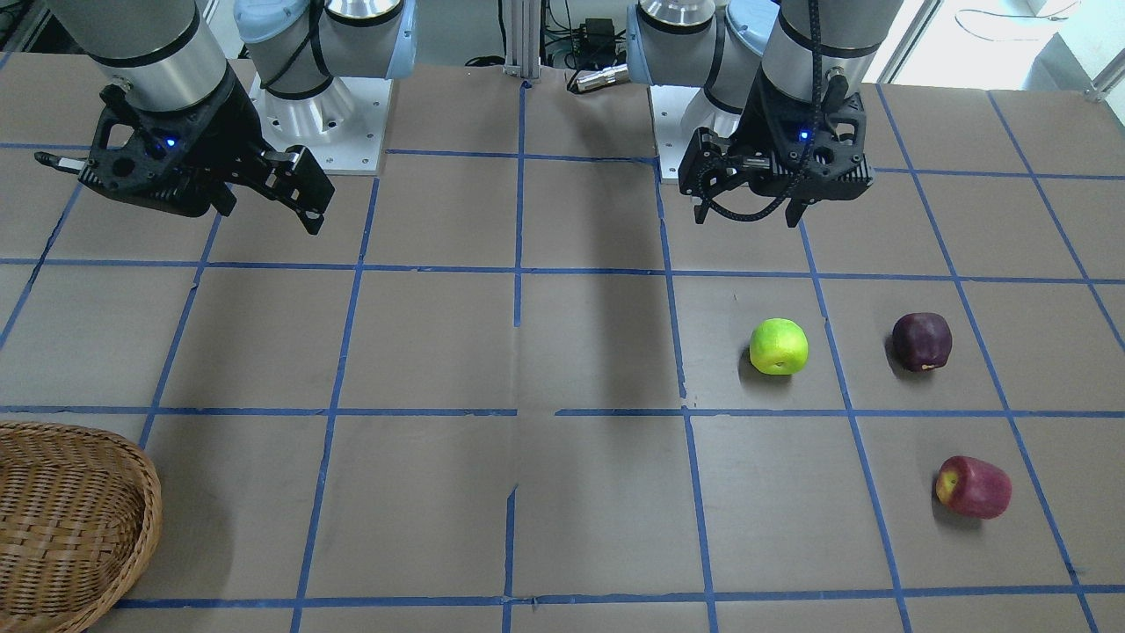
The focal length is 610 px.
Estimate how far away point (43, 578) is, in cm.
70.0
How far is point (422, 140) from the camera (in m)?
1.099
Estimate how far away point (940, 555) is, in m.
0.781
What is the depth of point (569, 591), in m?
0.741
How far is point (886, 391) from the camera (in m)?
0.897
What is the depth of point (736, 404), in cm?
87.3
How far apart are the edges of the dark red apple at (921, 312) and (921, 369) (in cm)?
8.3
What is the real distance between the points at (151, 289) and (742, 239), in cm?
92.8
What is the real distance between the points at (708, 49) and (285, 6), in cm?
62.8
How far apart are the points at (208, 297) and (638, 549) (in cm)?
72.0
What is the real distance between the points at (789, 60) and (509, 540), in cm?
61.3
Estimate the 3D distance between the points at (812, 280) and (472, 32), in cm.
182.0
